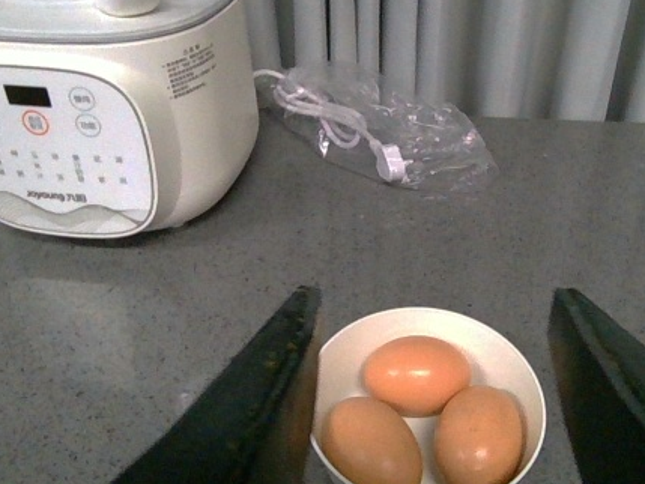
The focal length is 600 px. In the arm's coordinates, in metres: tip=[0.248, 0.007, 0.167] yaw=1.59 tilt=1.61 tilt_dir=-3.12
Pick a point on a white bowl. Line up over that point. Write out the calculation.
White bowl: at (498, 364)
Where the gripper would land: below the picture
Offset right in the picture ≈ 0.053 m
Offset up in the picture ≈ 0.157 m
Picture right, in the arm's axes = (cos(yaw), sin(yaw)) = (cos(1.59), sin(1.59)) = (-0.019, 1.000)
Picture up, in the arm's axes = (-sin(yaw), cos(yaw)) = (-1.000, -0.019)
Move = offset right × picture right + offset up × picture up = 0.053 × (-0.019, 1.000) + 0.157 × (-1.000, -0.019) = (-0.158, 0.050) m
Goal = tip + move = (0.248, 0.007) + (-0.158, 0.050) = (0.090, 0.057) m
Distance to move = √((-0.158)² + 0.050²) = 0.166 m
Lined up before moving (within 0.02 m)? 0.166 ≥ 0.02, so no
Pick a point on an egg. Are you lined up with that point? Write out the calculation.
Egg: at (414, 373)
Where the gripper would land: below the picture
Offset right in the picture ≈ 0.007 m
Offset up in the picture ≈ 0.146 m
Picture right, in the arm's axes = (cos(yaw), sin(yaw)) = (cos(1.59), sin(1.59)) = (-0.019, 1.000)
Picture up, in the arm's axes = (-sin(yaw), cos(yaw)) = (-1.000, -0.019)
Move = offset right × picture right + offset up × picture up = 0.007 × (-0.019, 1.000) + 0.146 × (-1.000, -0.019) = (-0.146, 0.004) m
Goal = tip + move = (0.248, 0.007) + (-0.146, 0.004) = (0.102, 0.011) m
Distance to move = √((-0.146)² + 0.004²) = 0.146 m
Lined up (within 0.02 m)? 0.146 ≥ 0.02, so no
